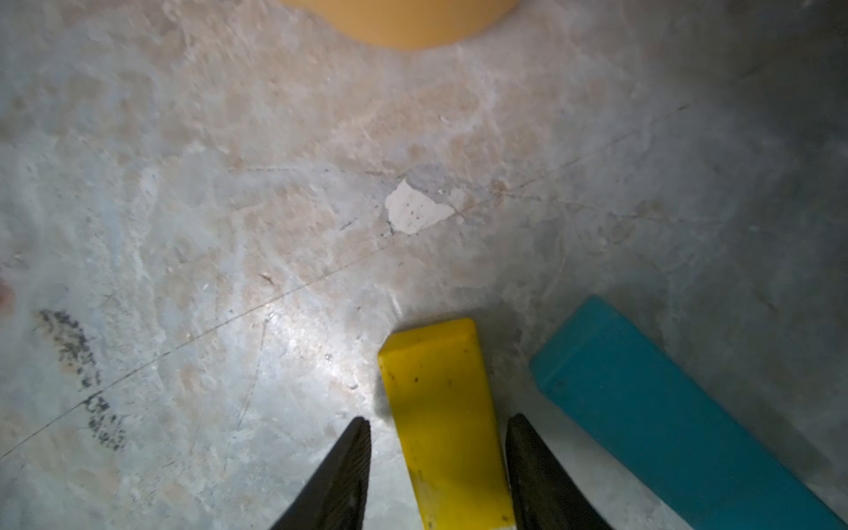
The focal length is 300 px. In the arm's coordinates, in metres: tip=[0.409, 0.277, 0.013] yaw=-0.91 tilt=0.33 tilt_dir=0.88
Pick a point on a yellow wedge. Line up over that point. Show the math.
Yellow wedge: at (441, 389)
Going straight down, the gripper lands at: (430, 432)
Error right in the picture ≈ 0.004 m
Error up in the picture ≈ 0.018 m
Picture right, in the arm's axes = (cos(yaw), sin(yaw)) = (cos(-0.91), sin(-0.91)) = (0.614, -0.790)
Picture up, in the arm's axes = (-sin(yaw), cos(yaw)) = (0.790, 0.614)
Move = error right × picture right + error up × picture up = 0.004 × (0.614, -0.790) + 0.018 × (0.790, 0.614) = (0.017, 0.008) m
New position = tip + move = (0.409, 0.277) + (0.017, 0.008) = (0.426, 0.285) m
Length of the move = √(0.017² + 0.008²) = 0.019 m
Lined up before moving (within 0.02 m)? 0.019 < 0.02, so yes
